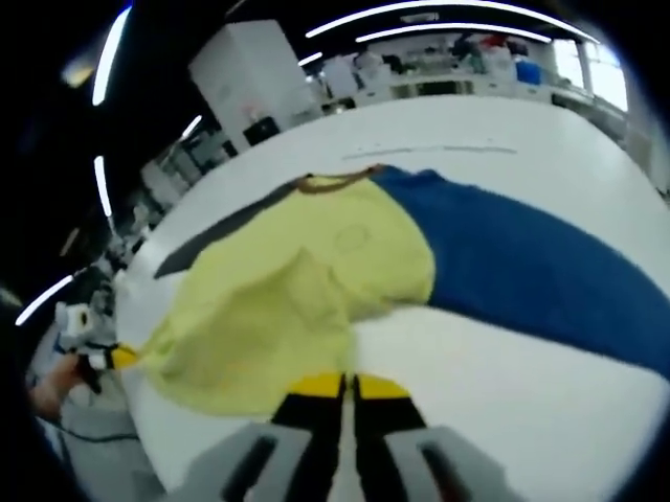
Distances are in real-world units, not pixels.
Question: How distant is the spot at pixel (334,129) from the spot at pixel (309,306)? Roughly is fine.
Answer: roughly 23 in

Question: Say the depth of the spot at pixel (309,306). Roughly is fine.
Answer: roughly 6 in

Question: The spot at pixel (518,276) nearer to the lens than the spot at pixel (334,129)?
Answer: yes

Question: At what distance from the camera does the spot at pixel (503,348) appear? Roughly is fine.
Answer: roughly 4 in

